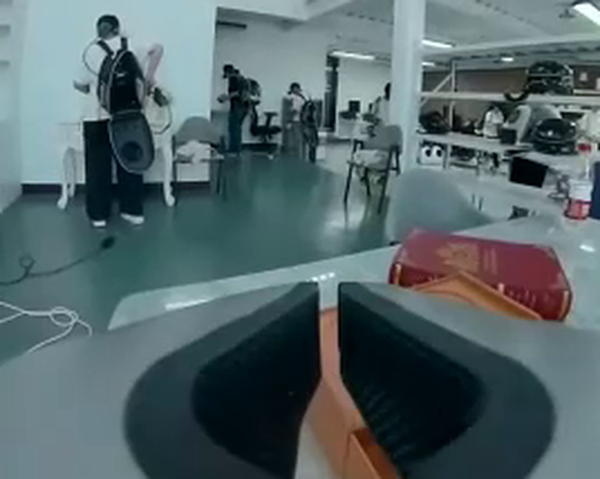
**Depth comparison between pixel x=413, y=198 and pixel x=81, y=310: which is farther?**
Pixel x=81, y=310.

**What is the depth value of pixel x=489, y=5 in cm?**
361 cm.

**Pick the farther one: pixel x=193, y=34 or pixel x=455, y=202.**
Pixel x=193, y=34.

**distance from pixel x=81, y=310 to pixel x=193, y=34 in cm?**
267 cm.

